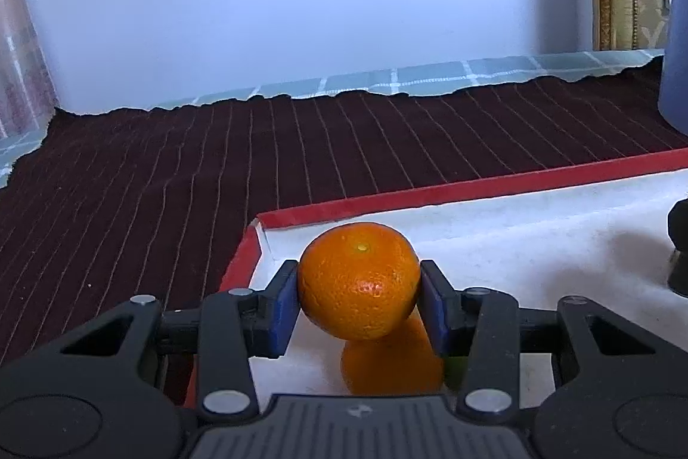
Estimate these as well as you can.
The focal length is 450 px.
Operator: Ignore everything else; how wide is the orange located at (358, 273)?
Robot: Around 3.7 centimeters
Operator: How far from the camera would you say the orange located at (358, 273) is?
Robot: Around 12.9 centimeters
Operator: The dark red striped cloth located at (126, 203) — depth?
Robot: Around 35.0 centimeters
